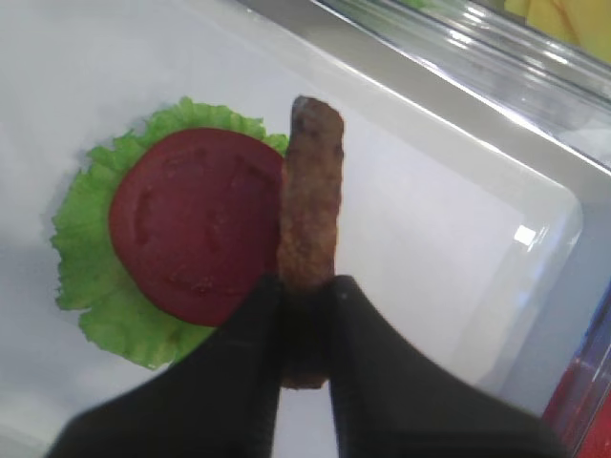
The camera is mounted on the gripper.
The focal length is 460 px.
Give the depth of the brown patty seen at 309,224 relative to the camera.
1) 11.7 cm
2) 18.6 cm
1
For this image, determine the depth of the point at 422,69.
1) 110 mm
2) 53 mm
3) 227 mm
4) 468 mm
3
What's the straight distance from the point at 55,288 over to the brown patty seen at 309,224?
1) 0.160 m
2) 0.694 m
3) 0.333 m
1
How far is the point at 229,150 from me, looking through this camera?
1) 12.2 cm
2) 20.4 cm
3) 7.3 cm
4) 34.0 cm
2
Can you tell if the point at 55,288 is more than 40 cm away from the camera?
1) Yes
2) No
2
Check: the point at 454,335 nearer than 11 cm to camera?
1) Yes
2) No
2
